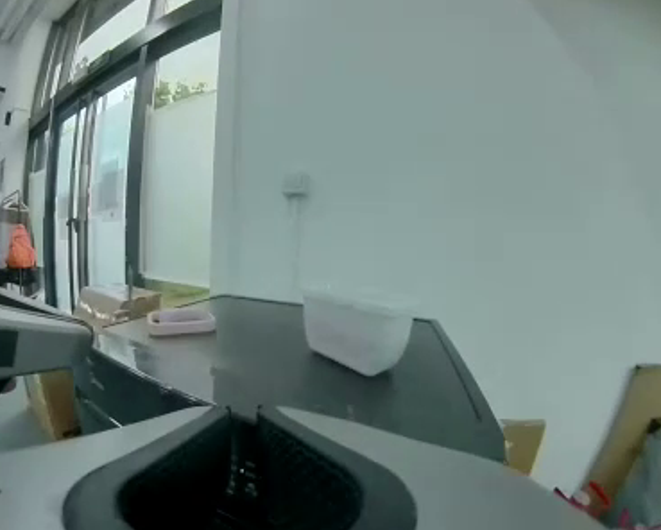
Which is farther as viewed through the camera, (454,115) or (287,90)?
(287,90)

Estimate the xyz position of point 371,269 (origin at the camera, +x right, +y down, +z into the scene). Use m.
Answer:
(0.136, 0.014, 0.910)

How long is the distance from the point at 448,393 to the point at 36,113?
4490mm

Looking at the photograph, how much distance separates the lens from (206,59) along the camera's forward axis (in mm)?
1304

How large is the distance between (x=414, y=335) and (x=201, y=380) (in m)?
0.407

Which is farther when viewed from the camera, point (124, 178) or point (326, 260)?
point (124, 178)

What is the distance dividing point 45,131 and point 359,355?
4008 millimetres

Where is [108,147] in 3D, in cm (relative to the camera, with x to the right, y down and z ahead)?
(-169.9, -99.1, 155.8)

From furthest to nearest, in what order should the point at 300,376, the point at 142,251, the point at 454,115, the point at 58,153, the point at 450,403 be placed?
the point at 58,153 → the point at 142,251 → the point at 454,115 → the point at 300,376 → the point at 450,403

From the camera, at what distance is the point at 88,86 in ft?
5.100

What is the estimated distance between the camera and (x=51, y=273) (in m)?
1.814

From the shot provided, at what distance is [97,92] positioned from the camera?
156.1 cm

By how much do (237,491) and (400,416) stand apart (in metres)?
0.180

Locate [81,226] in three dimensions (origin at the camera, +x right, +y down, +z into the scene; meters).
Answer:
(-2.124, -0.370, 1.669)

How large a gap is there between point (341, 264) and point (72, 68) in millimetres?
3487

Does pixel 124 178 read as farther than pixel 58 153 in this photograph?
No

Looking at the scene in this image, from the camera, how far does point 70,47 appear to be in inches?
64.25

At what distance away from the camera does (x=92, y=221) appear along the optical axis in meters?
1.657

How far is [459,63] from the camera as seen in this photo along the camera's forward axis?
0.780 meters

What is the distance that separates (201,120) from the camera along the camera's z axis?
132.4 cm

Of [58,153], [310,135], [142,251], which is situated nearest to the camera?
[310,135]

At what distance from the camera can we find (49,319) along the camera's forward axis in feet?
0.284

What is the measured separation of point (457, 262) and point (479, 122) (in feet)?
1.432
